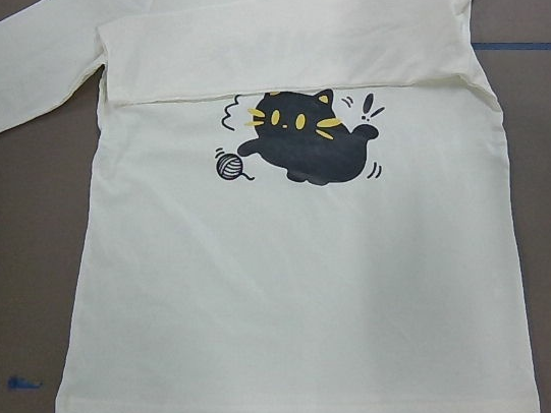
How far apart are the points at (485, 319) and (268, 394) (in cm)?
24.8
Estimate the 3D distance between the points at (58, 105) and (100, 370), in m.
0.316
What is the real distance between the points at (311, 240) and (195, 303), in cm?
14.6
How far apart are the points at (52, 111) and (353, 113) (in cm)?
36.5
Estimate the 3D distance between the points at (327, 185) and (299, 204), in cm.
3.9
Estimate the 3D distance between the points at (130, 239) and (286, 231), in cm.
17.7
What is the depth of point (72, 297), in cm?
78.7
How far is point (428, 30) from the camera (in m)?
0.894
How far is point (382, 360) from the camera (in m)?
0.763
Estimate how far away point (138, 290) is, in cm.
79.2
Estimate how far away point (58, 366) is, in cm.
76.0
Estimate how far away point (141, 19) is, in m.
0.894
